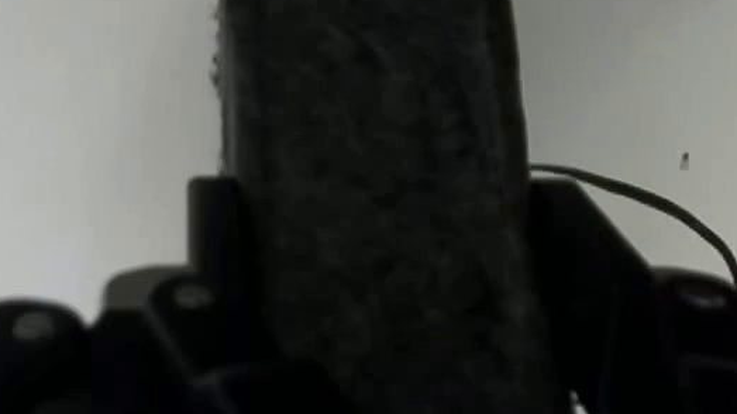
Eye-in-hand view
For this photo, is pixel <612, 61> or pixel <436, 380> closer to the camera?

pixel <436, 380>

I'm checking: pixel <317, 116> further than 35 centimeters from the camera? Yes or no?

no

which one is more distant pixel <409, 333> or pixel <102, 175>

pixel <102, 175>

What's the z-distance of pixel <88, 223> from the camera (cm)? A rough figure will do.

31

